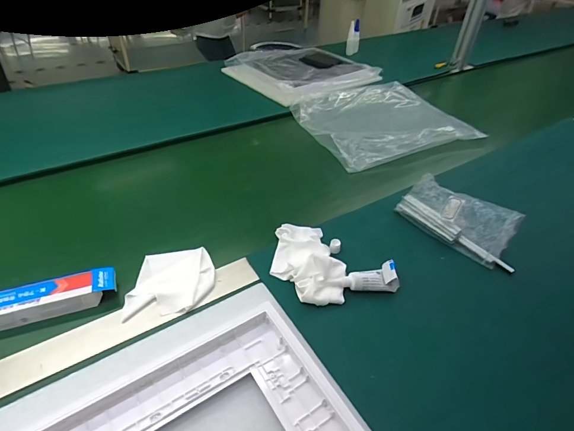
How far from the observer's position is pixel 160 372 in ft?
1.27

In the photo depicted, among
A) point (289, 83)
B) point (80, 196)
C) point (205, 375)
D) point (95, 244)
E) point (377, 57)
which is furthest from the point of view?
point (377, 57)

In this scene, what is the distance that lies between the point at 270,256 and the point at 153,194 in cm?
38.0

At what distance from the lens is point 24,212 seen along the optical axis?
70.8 cm

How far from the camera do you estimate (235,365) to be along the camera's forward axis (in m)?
0.40

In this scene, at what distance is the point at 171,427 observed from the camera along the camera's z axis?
363 millimetres

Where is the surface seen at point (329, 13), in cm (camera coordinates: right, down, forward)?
(21.1, -99.3, 177.6)

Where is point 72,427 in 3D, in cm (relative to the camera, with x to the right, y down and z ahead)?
(-20.4, 20.1, 34.3)

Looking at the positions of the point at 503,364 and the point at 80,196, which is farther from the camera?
the point at 80,196

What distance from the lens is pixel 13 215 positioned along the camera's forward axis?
0.70 meters

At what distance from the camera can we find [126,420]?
0.35m

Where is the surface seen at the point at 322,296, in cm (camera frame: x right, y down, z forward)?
(4.8, 10.9, 48.5)

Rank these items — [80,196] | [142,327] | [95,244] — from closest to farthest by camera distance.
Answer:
[142,327] < [95,244] < [80,196]

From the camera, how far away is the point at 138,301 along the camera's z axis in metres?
0.47

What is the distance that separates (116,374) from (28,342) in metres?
0.17

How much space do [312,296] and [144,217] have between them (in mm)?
446

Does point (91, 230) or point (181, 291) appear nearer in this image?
point (181, 291)

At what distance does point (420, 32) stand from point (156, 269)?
1766 mm

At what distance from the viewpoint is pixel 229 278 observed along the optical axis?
515 mm

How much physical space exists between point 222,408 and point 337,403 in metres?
0.12

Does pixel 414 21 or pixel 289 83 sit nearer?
pixel 289 83

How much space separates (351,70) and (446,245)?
705mm

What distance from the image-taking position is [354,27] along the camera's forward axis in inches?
50.87
